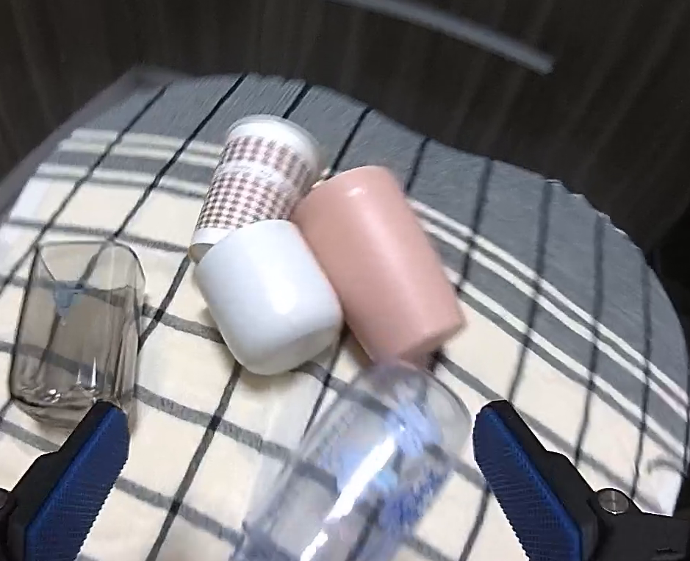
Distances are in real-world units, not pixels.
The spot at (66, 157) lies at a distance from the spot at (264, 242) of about 23.8cm.
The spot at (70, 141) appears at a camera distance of 34.1cm.
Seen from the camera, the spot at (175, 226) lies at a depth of 30.6cm.
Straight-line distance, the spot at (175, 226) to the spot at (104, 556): 22.4cm.
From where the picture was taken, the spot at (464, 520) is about 22.9cm away.
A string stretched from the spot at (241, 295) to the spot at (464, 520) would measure 18.0cm.
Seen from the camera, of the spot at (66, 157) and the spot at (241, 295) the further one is the spot at (66, 157).
